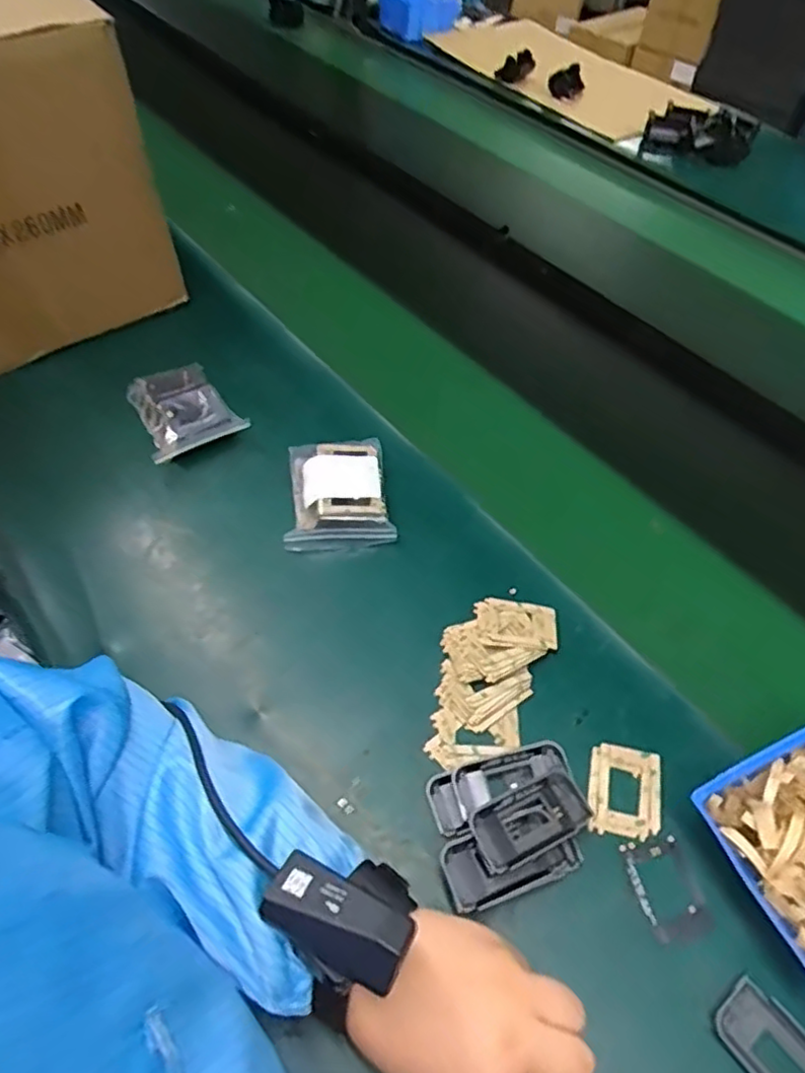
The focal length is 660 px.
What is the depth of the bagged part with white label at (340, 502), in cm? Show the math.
Edge pixels: (283, 537), (397, 537)
Physical size: about 9.9 cm
Apparent size = 397 - 283 = 114 px
Distance = focal length * physical size / apparent size = 660 * 9.9 / 114 = 57.3 cm
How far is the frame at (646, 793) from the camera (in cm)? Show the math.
Edge pixels: (624, 747), (625, 839)
Physical size: about 6.2 cm
Apparent size = sqrt((625 - 624)^2 + (839 - 747)^2) = 92 px
Distance = focal length * physical size / apparent size = 660 * 6.2 / 92 = 44.5 cm
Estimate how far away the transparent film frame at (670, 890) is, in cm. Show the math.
Edge pixels: (646, 839), (687, 941)
Physical size: about 6.8 cm
Apparent size = sqrt((687 - 646)^2 + (941 - 839)^2) = 110 px
Distance = focal length * physical size / apparent size = 660 * 6.8 / 110 = 40.8 cm
